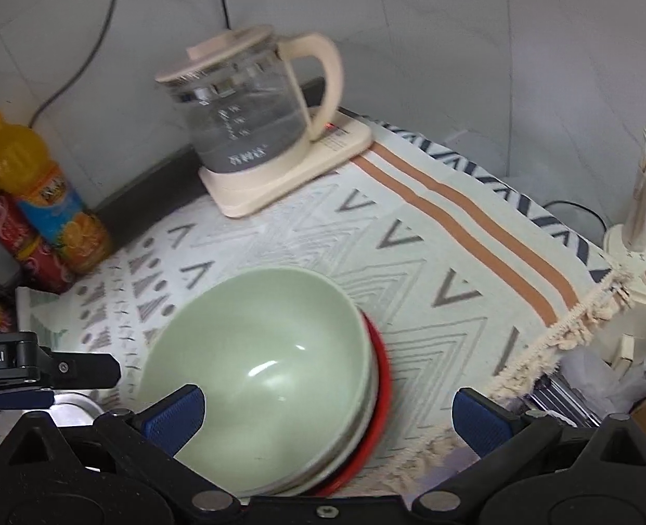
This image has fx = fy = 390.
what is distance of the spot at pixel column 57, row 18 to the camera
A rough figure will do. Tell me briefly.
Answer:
It's 354 mm away.
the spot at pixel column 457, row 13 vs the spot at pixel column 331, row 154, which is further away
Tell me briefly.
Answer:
The spot at pixel column 457, row 13 is the more distant one.
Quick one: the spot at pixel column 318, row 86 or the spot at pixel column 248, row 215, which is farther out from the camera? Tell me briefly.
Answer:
The farther one is the spot at pixel column 318, row 86.
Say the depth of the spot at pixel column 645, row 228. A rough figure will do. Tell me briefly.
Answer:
Depth: 530 mm.
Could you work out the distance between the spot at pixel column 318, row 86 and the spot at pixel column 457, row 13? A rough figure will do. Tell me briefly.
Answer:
Just about 389 mm.
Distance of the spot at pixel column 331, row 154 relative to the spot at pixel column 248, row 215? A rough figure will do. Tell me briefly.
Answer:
Roughly 130 mm.
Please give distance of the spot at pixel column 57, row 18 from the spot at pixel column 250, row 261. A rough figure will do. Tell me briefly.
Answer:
It comes to 445 mm.
